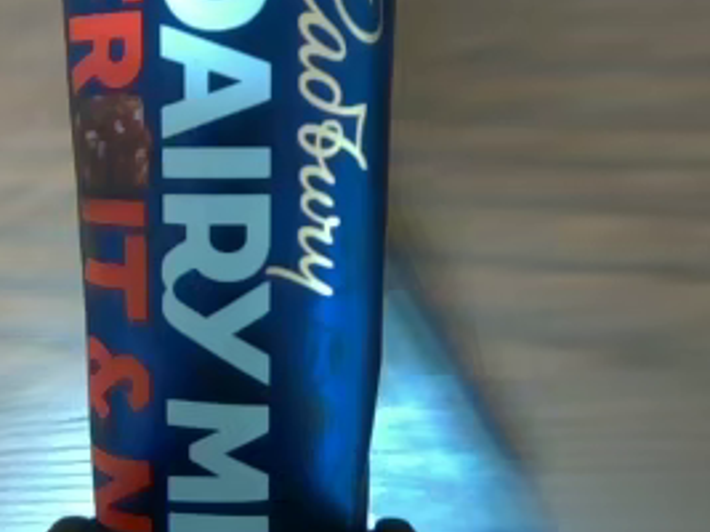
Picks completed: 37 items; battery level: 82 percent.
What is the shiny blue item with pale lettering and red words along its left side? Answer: It is a Cadbury Dairy Milk fruit and nut chocolate bar in its wrapper.
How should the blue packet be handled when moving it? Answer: Hold it gently by its sides so that the contents don't snap or get crushed.
Compare the depth of the surface at (344,347) and the surface at (602,222); which is closer to the camera? Answer: the surface at (344,347)
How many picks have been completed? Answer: 37 items have been picked.
Find the depth of the chocolate bar at (219,179). Answer: approximately 75 mm
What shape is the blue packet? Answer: Long and rectangular
